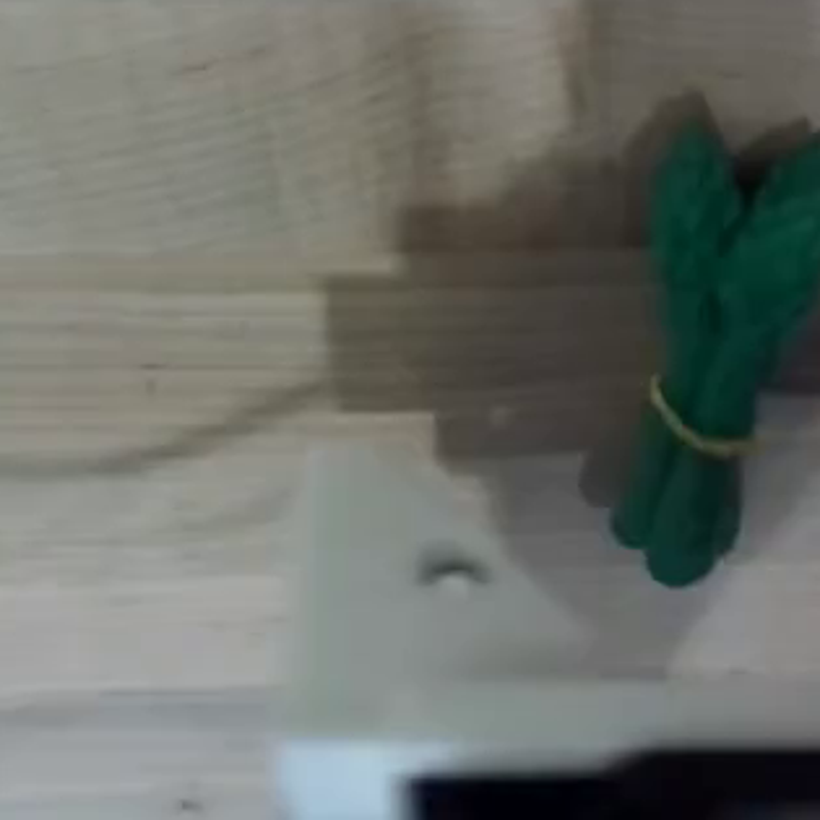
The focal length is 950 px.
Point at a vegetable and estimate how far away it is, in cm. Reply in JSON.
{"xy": [722, 344], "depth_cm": 16.5}
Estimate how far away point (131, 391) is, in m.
0.193
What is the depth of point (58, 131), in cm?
16.6
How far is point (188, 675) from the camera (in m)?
0.236
